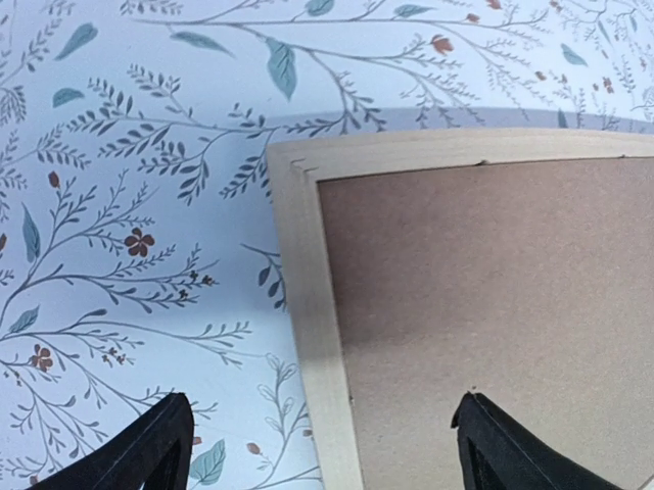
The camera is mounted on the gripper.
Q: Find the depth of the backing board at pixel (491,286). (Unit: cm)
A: That's 15.5 centimeters.
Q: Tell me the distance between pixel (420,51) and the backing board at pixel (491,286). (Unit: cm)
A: Around 13.7 centimeters.
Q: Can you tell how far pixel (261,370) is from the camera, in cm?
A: 15.6 centimeters.
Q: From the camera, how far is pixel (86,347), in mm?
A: Looks like 143 millimeters.
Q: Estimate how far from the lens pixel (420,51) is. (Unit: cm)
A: I'd estimate 17.8 centimeters.
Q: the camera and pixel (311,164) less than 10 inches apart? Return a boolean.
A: true
